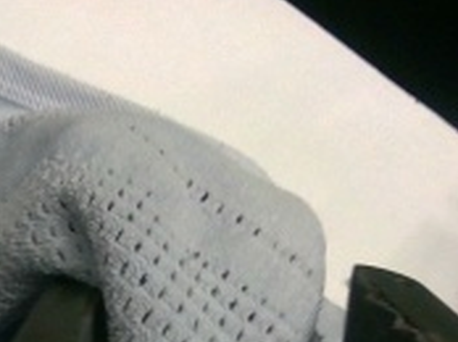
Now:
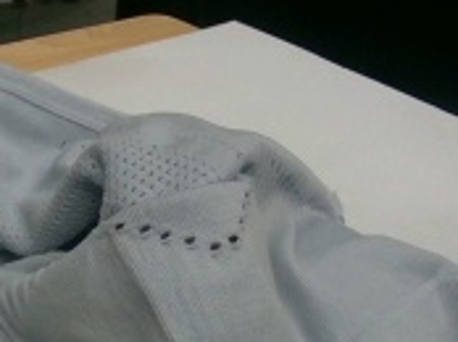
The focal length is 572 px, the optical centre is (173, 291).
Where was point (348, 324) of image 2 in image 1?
out of view
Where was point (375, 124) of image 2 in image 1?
[313, 86]
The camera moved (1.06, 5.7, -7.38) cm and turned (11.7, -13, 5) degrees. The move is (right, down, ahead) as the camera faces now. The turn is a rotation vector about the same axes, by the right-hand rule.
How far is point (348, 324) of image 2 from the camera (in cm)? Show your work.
Match in image 1: out of view, so can't triangulate
Estimated depth: about 19.1 cm
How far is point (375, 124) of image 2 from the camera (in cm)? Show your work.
Match in image 1: (313, 86)
Lens distortion: small
Corrected for the turn = (313, 86) rotated by (-11.7, 13, -5) degrees = (435, 183)
Shift in x = 435 - 375 = 60 px
Pixels from centre = 435 - 173 = 262 px
Depth = (focal length * move right - pixels from centre * move ahead) / shift = (572 * 1.06 - 262 * (-7.38)) / 60 = (606.32 - (-1933.56)) / 60 = 2539.88 / 60 = 42.3 cm
